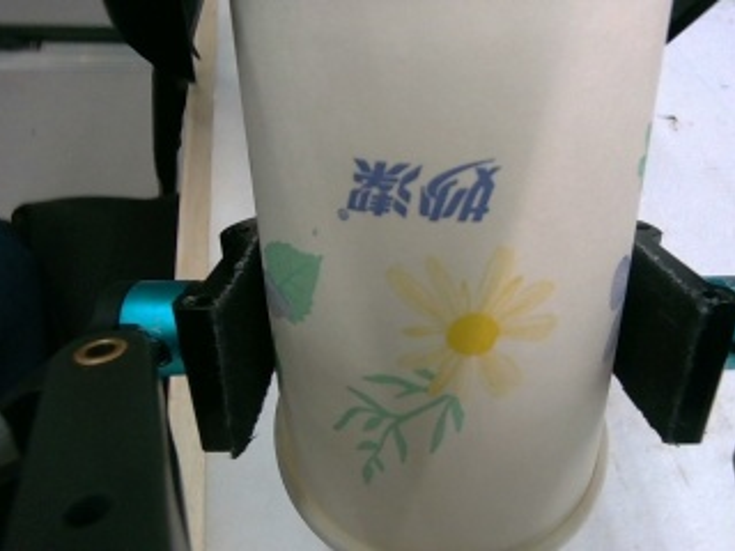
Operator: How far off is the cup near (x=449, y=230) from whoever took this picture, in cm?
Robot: About 6.6 centimeters.
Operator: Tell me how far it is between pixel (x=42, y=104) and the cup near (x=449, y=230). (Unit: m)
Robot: Around 1.440 meters.
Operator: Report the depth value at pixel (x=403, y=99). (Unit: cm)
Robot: Its depth is about 6.0 centimeters.
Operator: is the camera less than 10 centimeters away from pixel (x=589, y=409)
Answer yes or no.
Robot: Yes.
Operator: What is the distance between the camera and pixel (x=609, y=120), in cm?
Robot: 6.5 centimeters.
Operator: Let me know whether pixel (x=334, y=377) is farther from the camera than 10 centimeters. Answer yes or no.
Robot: No.
